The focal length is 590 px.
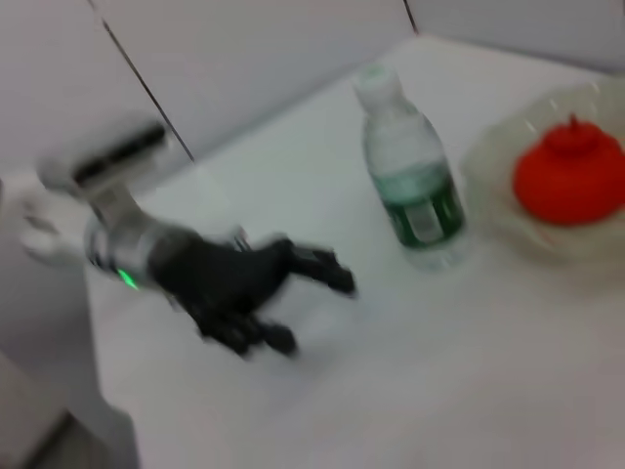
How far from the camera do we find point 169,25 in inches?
33.52

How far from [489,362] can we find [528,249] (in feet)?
0.38

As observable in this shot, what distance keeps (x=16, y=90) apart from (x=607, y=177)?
29.69 inches

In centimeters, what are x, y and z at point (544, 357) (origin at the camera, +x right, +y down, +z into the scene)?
(15.0, 8.1, 39.7)

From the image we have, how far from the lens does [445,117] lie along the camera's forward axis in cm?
71.4

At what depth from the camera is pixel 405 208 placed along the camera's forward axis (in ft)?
1.53

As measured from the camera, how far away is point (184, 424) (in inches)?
19.33

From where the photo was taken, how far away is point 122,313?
2.198 ft

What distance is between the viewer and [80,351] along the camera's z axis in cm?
100.3

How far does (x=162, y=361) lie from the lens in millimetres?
572

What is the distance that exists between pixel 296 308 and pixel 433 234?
0.497 feet

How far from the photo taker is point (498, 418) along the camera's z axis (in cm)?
37.6

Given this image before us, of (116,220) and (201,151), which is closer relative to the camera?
(116,220)

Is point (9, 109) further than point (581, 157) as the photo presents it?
Yes

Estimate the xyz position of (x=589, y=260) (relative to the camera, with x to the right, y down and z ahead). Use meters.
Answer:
(0.203, 0.018, 0.448)

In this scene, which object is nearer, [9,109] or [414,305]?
[414,305]

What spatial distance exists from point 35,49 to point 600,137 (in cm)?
71.1

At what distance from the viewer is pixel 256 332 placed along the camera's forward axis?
1.337 feet

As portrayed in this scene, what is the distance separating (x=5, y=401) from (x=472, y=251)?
0.94 m

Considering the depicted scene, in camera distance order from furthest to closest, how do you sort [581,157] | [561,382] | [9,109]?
[9,109] > [581,157] > [561,382]

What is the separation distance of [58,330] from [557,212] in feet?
2.65

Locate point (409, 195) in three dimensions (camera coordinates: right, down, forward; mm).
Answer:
(70, -31, 458)

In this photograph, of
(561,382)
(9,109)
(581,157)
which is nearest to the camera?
(561,382)
